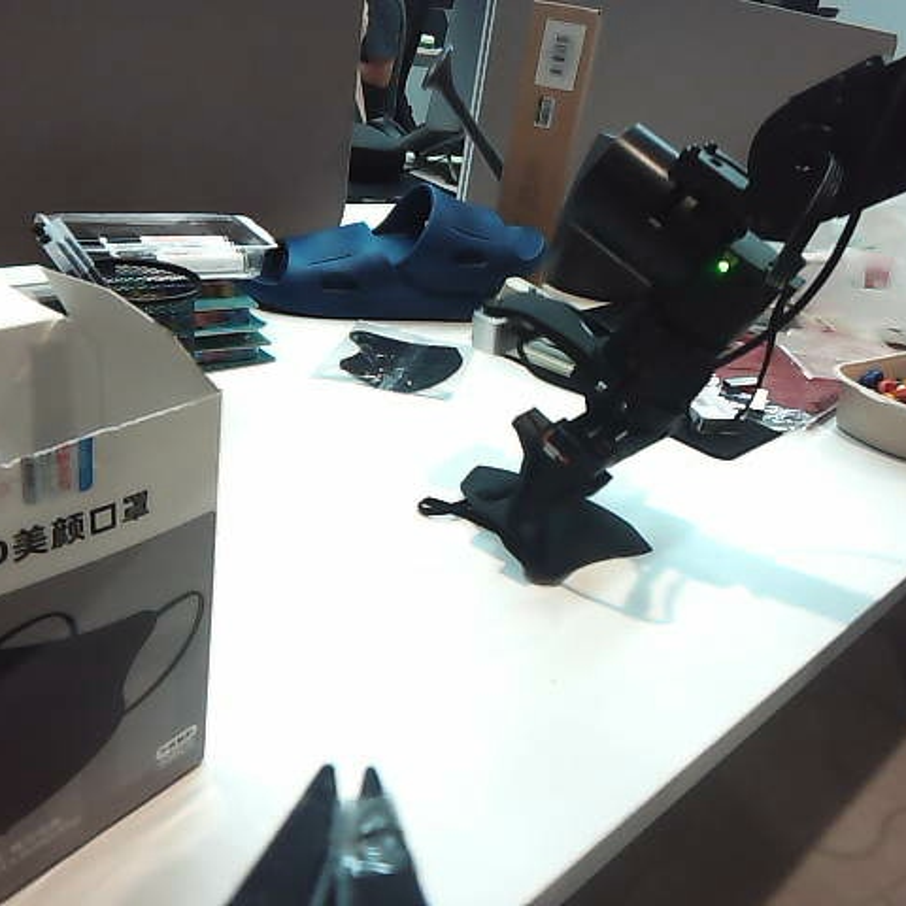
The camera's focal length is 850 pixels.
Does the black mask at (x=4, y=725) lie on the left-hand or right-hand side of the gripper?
Left
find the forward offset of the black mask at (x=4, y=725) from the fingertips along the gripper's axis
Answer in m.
Around 0.121 meters
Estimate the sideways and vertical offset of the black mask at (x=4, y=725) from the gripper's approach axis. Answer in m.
Left by 0.119 meters, down by 0.117 meters
